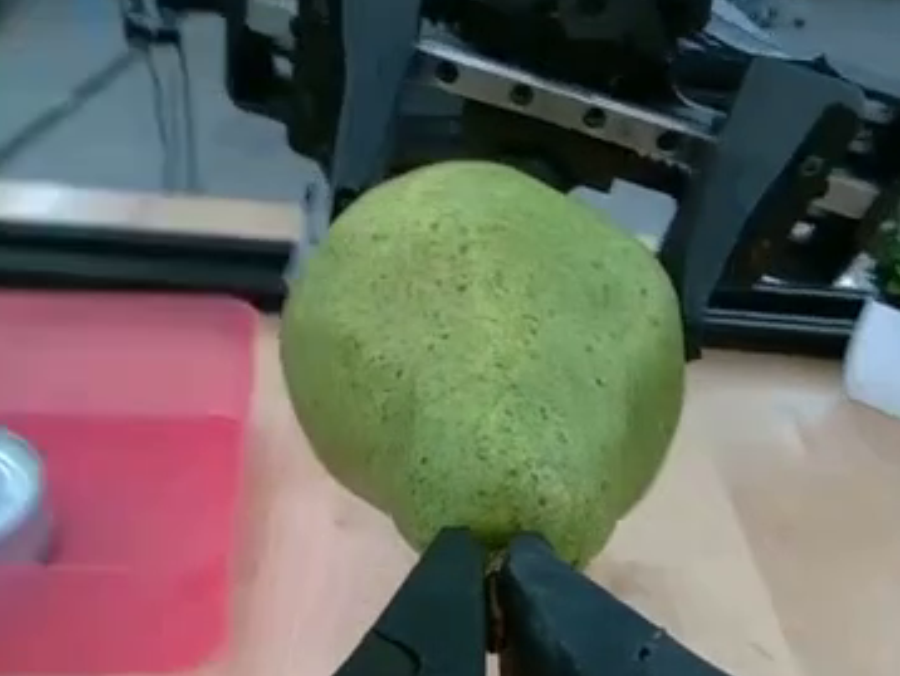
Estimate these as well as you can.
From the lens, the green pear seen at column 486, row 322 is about 0.126 m away.
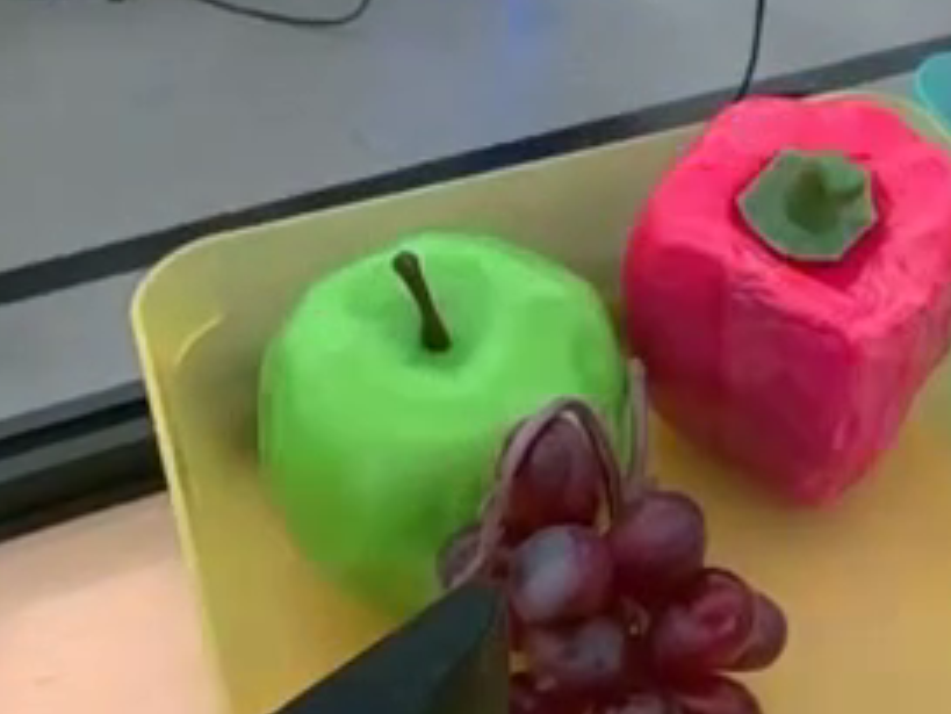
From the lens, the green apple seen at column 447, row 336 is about 0.208 m away.
